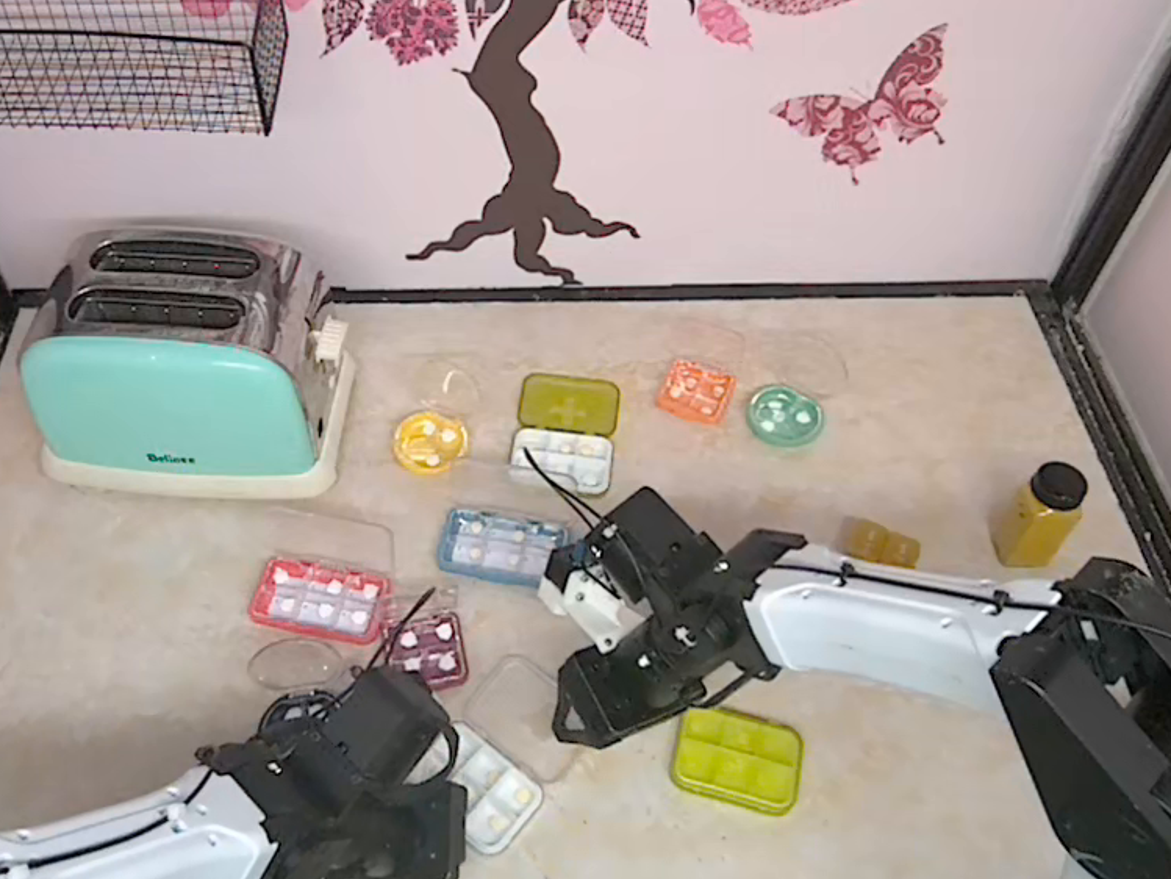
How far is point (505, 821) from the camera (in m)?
0.86
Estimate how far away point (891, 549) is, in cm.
100.9
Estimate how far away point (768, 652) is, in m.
0.67
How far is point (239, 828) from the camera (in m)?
0.59
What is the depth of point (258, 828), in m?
0.59
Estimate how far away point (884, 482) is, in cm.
109.0
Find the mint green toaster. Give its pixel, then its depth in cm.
(174, 360), 97.9 cm
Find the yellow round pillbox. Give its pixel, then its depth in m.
(430, 444), 1.093 m
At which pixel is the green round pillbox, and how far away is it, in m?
(780, 415), 1.126 m
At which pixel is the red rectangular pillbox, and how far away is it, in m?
(297, 596), 0.989 m
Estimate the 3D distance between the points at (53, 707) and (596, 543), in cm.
48.5
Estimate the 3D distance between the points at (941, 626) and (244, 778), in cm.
37.7
